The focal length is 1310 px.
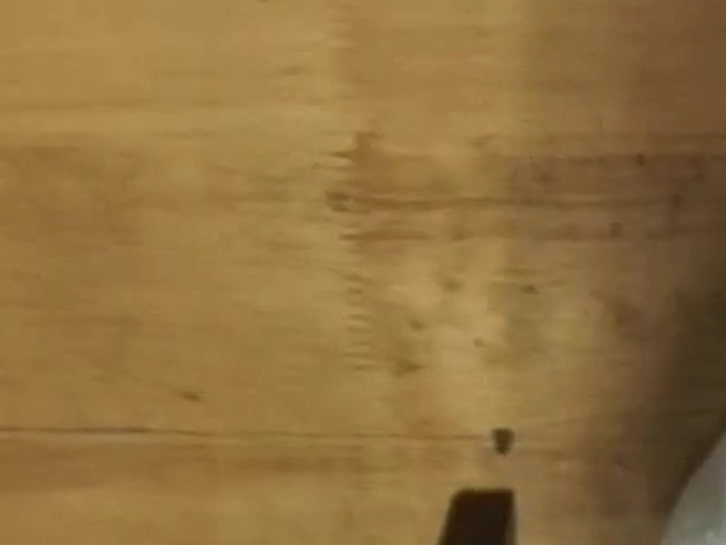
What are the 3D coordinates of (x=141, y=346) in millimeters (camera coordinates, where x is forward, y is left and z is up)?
(325, 51, -18)

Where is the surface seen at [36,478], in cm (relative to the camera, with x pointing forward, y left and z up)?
(34.4, 7.9, -5.2)

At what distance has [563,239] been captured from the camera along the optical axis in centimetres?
29.1

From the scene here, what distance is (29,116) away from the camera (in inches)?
12.41

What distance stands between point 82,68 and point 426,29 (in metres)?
0.078

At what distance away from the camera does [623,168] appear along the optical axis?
11.12 inches

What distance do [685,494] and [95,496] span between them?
0.147 metres

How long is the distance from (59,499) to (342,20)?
0.466 ft

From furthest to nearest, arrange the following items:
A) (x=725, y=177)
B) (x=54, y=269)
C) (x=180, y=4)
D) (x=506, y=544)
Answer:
(x=54, y=269), (x=180, y=4), (x=725, y=177), (x=506, y=544)

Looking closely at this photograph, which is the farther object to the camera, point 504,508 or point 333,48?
point 333,48

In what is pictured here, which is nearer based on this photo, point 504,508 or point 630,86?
point 504,508

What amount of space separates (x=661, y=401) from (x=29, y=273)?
0.151m

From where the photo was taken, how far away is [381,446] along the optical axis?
1.041ft

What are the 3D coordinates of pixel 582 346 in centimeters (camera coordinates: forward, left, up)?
(29.7, -5.0, -1.7)

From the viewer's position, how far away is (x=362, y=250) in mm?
304

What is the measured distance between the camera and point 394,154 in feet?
0.969

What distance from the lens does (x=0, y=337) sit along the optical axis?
33.4cm

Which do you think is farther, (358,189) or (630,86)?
(358,189)

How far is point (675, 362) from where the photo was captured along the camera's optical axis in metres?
0.293

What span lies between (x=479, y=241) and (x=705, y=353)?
0.058 metres

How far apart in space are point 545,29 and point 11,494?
17.8 centimetres

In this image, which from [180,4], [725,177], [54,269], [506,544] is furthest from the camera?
[54,269]

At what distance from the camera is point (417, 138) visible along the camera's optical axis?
29.3 centimetres
